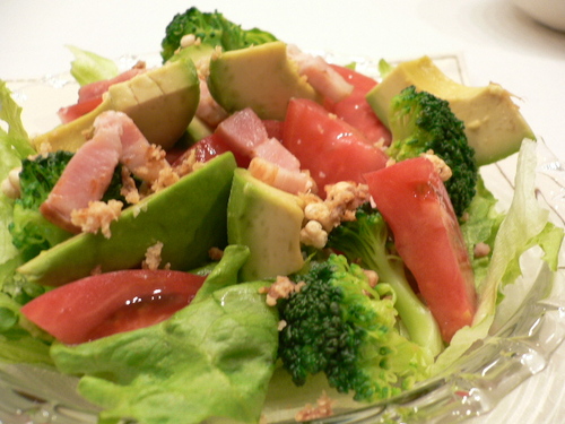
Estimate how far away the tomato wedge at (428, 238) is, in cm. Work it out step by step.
Edge pixels: (395, 163), (472, 324)
Physical size ≈ 6.0 cm
Size in pixels = √((472 - 395)² + (324 - 163)²) = 178 px
Focal length ≈ 570 px
Depth = focal length × physical size / size in pixels = 570 × 6.0 / 178 = 19.2 cm
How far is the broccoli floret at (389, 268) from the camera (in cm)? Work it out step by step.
Edge pixels: (336, 227), (442, 350)
Physical size ≈ 5.6 cm
Size in pixels = √((442 - 336)² + (350 - 227)²) = 162 px
Depth = focal length × physical size / size in pixels = 570 × 5.6 / 162 = 19.7 cm
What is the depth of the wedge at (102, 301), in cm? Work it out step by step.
Edge pixels: (32, 322), (205, 278)
Physical size ≈ 5.9 cm
Size in pixels = √((205 - 32)² + (322 - 278)²) = 179 px
Depth = focal length × physical size / size in pixels = 570 × 5.9 / 179 = 18.8 cm
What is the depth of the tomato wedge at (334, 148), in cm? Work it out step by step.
Edge pixels: (298, 98), (358, 182)
Physical size ≈ 4.1 cm
Size in pixels = √((358 - 298)² + (182 - 98)²) = 103 px
Depth = focal length × physical size / size in pixels = 570 × 4.1 / 103 = 22.7 cm
